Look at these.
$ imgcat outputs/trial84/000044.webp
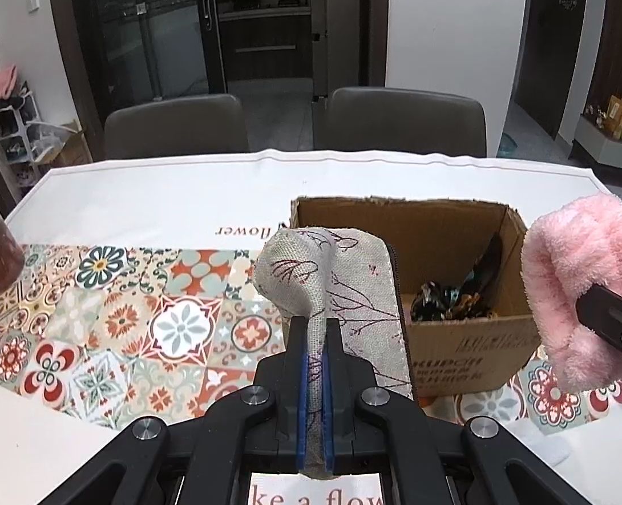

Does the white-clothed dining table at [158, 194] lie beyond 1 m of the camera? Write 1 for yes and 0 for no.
0

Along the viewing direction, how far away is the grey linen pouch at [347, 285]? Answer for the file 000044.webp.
0.147 m.

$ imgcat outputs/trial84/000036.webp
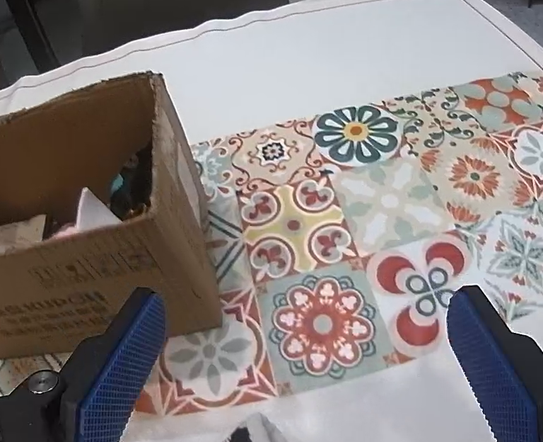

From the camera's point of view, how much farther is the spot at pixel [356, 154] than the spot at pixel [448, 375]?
By about 0.146 m.

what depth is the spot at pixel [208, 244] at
Estimated at 0.400 m.

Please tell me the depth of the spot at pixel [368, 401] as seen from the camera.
Around 0.293 m.

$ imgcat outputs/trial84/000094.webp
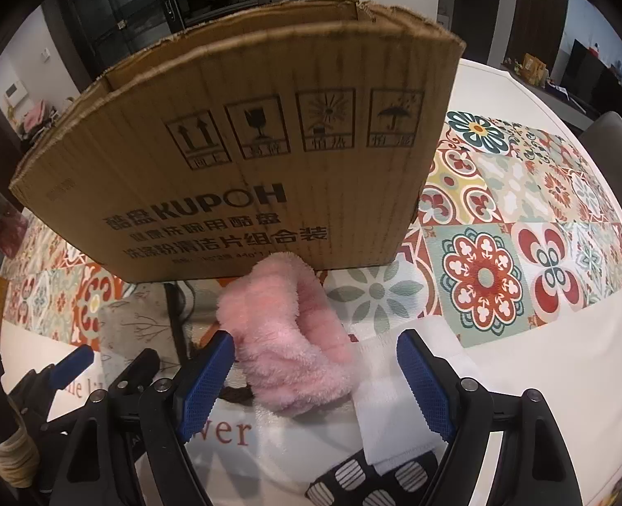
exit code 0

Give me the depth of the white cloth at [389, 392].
I'd estimate 0.125 m.

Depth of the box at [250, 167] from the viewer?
About 0.087 m.

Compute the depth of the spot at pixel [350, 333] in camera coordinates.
About 0.161 m from the camera.

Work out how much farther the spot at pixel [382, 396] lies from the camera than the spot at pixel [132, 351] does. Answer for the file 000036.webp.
Around 0.191 m deeper.

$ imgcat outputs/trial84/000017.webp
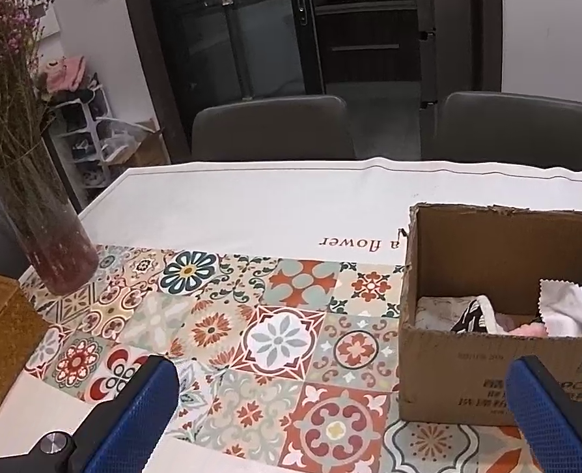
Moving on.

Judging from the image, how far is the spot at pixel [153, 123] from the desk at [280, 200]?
Looks like 1.495 m.

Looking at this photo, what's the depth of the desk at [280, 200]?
Looks like 0.719 m.

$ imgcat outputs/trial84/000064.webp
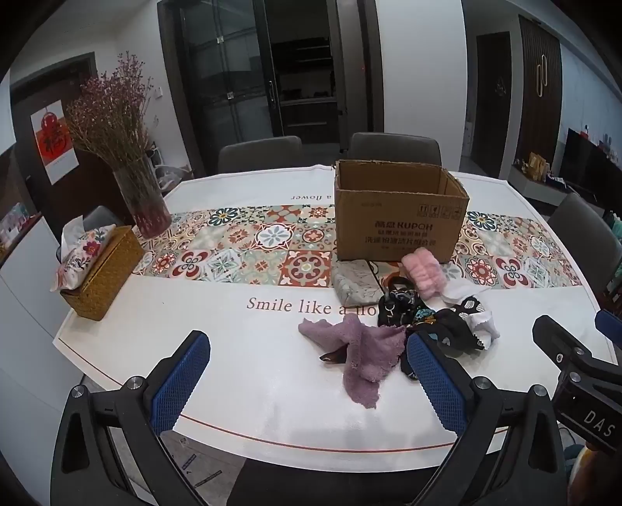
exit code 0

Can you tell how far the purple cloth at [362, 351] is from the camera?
Estimated at 0.302 m.

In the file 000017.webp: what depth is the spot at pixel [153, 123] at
Its depth is about 1.934 m.

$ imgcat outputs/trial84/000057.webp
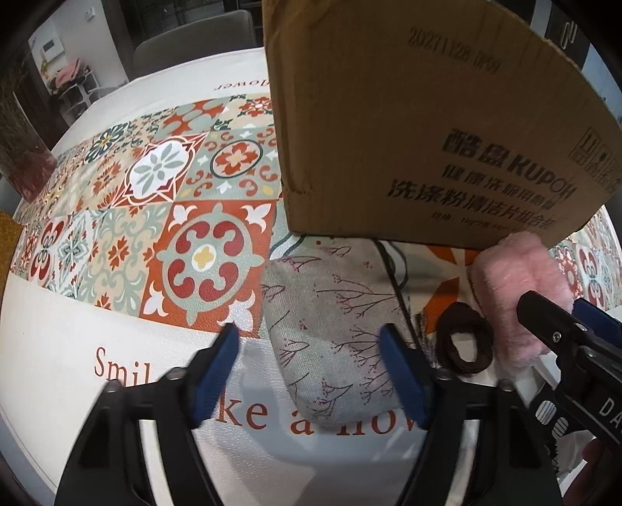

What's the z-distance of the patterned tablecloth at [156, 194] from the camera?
About 0.184 m from the camera.

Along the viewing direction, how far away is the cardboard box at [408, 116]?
Around 0.068 m.

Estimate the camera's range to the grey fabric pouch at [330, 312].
The camera is 0.123 m from the grey fabric pouch at [330, 312].

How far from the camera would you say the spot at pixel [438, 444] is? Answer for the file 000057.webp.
The depth is 0.042 m.

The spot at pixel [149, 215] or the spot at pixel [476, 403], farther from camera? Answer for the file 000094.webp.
The spot at pixel [149, 215].

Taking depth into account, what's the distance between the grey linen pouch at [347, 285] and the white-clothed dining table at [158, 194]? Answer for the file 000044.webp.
roughly 0.601 m

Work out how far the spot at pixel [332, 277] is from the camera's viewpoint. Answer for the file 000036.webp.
Approximately 0.360 m.

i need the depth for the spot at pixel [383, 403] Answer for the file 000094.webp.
Looks like 0.120 m.

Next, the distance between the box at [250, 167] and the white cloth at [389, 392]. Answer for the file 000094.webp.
About 0.136 m.

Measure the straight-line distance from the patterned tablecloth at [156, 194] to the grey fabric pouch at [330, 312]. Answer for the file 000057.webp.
Estimated: 0.188 m.

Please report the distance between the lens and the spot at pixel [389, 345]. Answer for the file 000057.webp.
Around 0.097 m.

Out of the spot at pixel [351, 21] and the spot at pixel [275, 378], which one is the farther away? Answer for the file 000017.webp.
The spot at pixel [351, 21] is more distant.

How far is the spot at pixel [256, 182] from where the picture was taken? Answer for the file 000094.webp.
0.095 m or so.

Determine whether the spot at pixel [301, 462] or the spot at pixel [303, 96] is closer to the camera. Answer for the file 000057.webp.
The spot at pixel [303, 96] is in front.

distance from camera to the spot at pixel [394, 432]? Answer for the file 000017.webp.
Estimated at 0.342 m.

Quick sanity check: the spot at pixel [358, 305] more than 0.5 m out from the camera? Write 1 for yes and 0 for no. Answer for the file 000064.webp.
0

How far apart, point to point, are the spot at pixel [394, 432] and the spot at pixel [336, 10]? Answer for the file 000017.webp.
Estimated: 3.417 m.

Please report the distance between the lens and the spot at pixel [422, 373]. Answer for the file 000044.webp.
0.295 m.

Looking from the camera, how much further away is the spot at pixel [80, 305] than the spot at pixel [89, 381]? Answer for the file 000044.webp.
That's about 0.086 m.

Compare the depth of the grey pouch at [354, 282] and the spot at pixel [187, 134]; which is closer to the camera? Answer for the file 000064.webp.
The grey pouch at [354, 282], I think.

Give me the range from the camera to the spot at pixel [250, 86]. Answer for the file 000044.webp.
It's about 3.200 m away.

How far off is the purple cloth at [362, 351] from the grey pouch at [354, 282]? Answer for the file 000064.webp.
Around 0.133 m, point to point.

